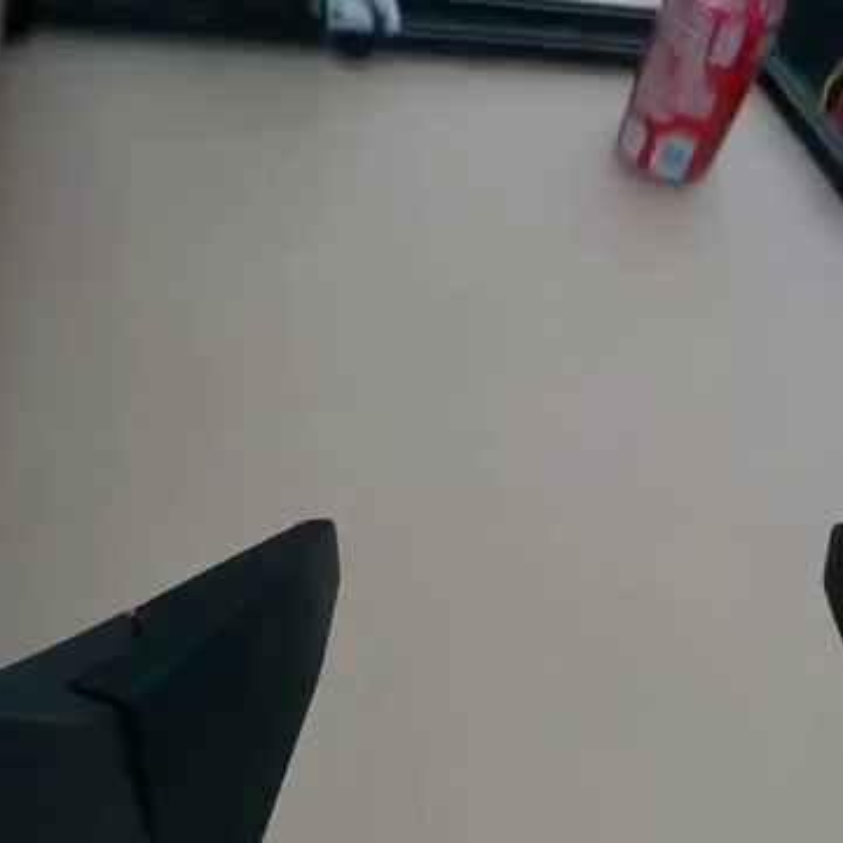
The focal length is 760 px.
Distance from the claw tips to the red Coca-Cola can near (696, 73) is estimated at 389 mm.
